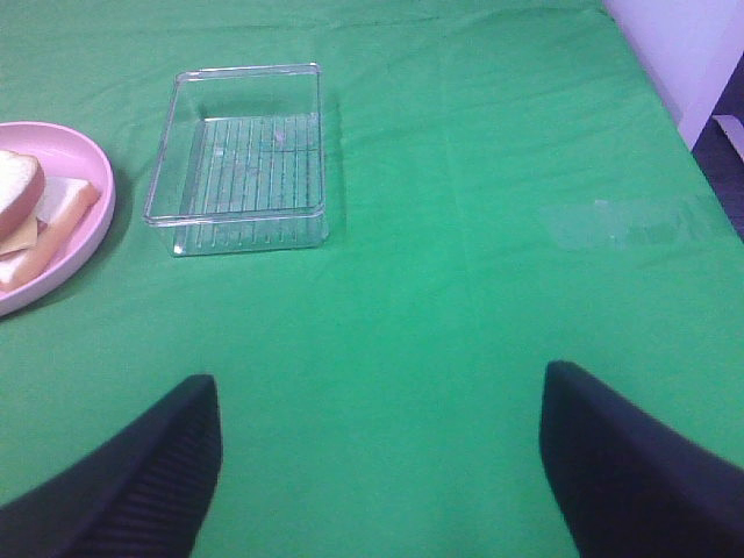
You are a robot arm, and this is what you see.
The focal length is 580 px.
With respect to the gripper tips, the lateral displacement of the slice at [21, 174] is 26.1 cm to the left.
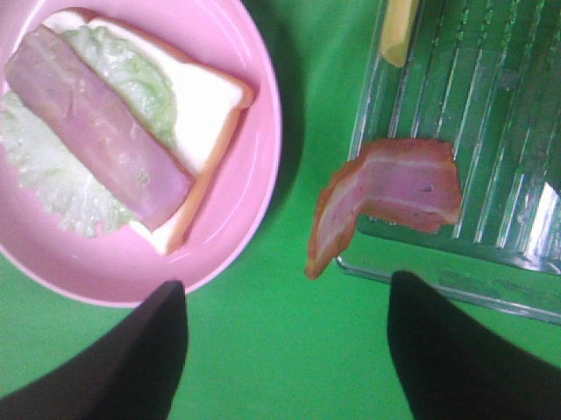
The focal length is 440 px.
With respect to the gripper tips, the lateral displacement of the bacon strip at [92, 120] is 10.3 cm to the left.
